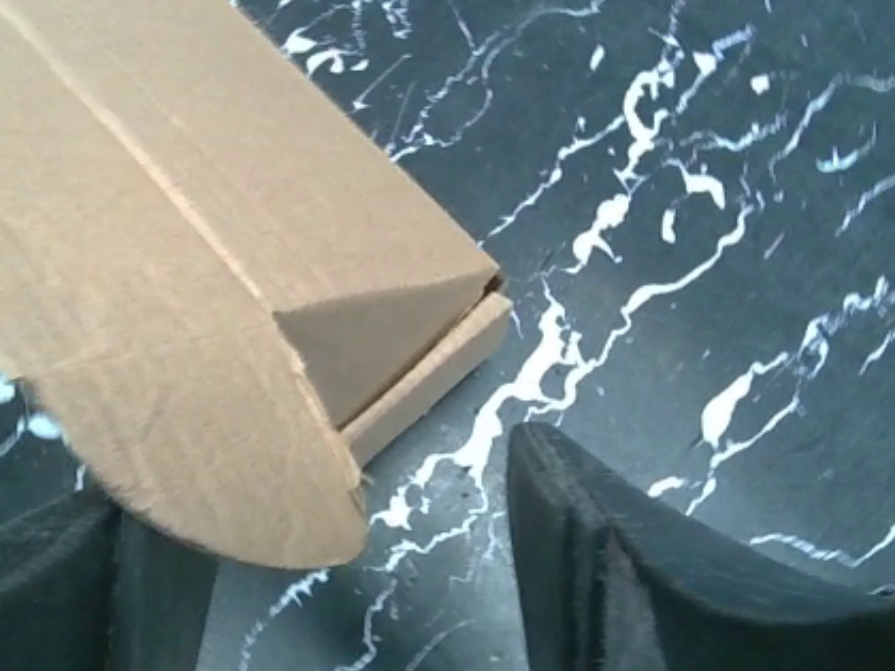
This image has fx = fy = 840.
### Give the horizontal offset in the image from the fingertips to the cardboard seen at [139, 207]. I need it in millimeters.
35 millimeters left.

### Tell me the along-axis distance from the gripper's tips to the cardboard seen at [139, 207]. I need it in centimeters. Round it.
2 centimeters.

